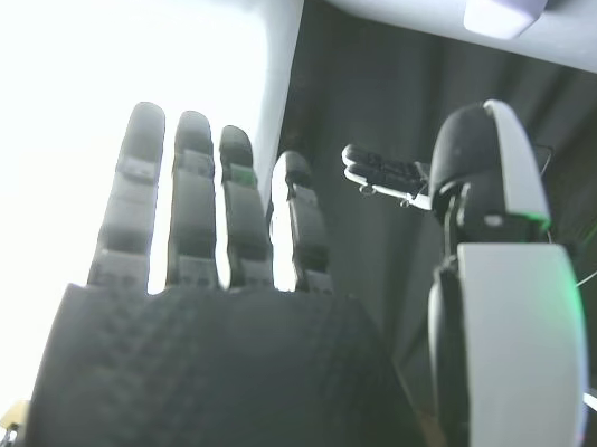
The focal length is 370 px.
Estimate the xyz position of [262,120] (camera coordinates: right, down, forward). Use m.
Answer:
(-0.079, -0.227, 0.848)

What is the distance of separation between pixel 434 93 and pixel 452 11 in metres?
0.335

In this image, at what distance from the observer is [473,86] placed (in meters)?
0.895

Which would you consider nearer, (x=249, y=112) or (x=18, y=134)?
(x=18, y=134)

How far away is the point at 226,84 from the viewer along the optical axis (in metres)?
0.720

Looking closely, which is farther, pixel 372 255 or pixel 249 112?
pixel 372 255

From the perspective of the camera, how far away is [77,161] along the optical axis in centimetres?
55.4

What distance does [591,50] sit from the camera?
0.586m

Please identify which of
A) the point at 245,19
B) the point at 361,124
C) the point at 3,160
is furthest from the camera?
the point at 361,124

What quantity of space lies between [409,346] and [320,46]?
2.933 feet

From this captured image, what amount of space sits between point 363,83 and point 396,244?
0.446 metres

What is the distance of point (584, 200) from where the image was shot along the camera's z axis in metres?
0.885

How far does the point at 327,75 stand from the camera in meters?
1.000

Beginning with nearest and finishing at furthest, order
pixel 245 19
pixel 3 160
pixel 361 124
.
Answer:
1. pixel 3 160
2. pixel 245 19
3. pixel 361 124

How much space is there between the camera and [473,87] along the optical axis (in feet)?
2.940

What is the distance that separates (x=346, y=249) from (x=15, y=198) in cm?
82.5

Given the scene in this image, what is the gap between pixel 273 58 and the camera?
802 mm

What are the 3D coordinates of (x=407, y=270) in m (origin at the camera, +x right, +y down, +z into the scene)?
(0.322, 0.140, 1.081)

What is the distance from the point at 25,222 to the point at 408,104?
33.09 inches

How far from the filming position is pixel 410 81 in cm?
93.6

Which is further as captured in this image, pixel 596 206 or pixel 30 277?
pixel 596 206

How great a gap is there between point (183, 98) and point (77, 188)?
0.225 meters

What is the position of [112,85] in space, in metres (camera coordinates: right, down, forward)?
(-0.267, -0.197, 0.557)
